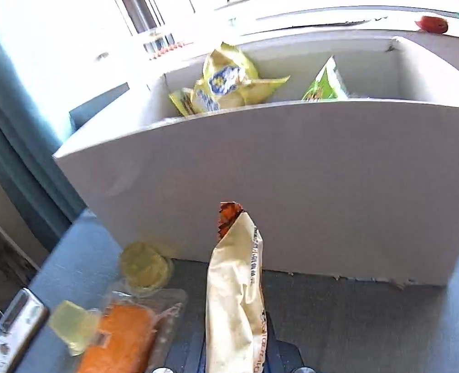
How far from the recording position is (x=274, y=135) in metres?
0.125

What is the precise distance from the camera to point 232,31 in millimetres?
630

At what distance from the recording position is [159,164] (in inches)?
6.39

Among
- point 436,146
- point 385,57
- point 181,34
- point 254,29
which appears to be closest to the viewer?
point 436,146

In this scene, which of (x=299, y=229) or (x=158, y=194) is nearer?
(x=299, y=229)

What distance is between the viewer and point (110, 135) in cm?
26.8

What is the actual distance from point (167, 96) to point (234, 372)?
35.2 centimetres

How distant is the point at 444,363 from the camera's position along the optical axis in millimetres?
99

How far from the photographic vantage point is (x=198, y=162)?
0.151 metres

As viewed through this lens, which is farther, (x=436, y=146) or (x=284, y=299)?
(x=284, y=299)

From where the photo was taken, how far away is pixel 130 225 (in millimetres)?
221

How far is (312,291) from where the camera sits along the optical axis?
170mm

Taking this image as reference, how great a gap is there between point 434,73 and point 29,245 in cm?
114.6

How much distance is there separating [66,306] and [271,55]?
31.4 centimetres

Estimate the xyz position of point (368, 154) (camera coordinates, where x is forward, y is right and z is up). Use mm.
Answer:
(113, 60, 16)

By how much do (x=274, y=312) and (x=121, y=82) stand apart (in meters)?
0.552

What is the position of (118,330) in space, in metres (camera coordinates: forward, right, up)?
(0.176, -0.084, -0.102)
